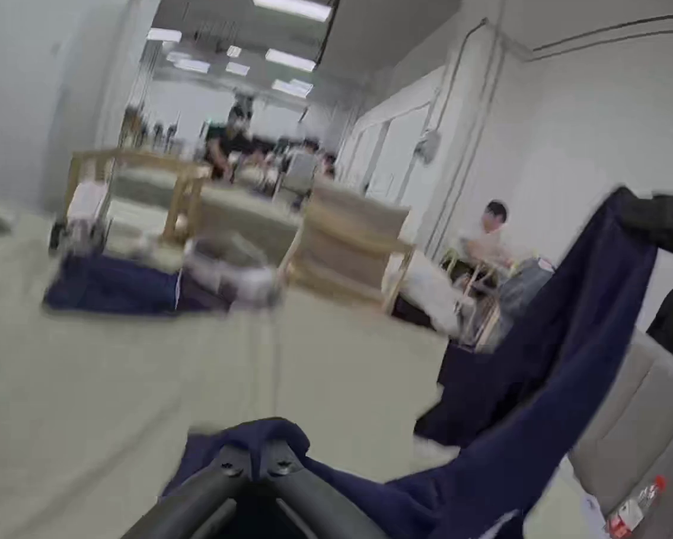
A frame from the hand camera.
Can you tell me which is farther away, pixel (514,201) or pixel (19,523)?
pixel (514,201)
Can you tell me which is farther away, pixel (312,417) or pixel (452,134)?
pixel (452,134)
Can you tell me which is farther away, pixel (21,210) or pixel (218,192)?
pixel (218,192)
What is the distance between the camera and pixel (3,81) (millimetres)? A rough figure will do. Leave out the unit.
1172
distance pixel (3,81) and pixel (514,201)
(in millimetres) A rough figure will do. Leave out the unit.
4359
